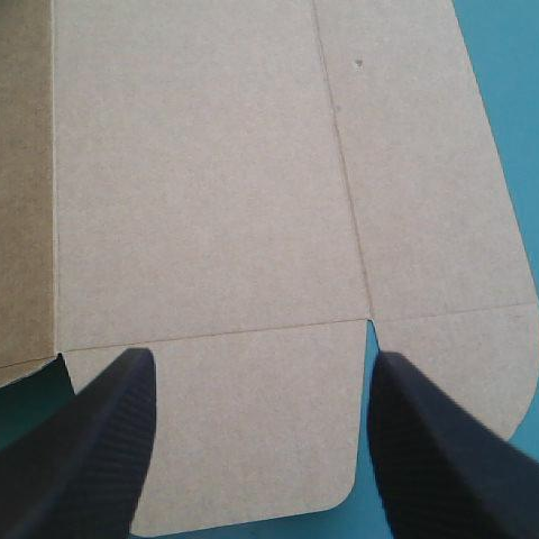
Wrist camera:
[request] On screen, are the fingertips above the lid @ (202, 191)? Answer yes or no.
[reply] No.
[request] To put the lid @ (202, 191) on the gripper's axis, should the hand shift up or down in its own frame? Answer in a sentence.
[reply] For pointing at the lid @ (202, 191), the required vertical shift in the gripper's frame is down.
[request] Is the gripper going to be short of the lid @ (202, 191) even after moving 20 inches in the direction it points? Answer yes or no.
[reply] No.
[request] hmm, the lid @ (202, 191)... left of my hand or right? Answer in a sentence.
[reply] The lid @ (202, 191) is positioned to the gripper's left.
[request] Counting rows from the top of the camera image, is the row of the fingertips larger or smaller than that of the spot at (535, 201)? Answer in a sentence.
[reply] The row number is larger for the fingertips.
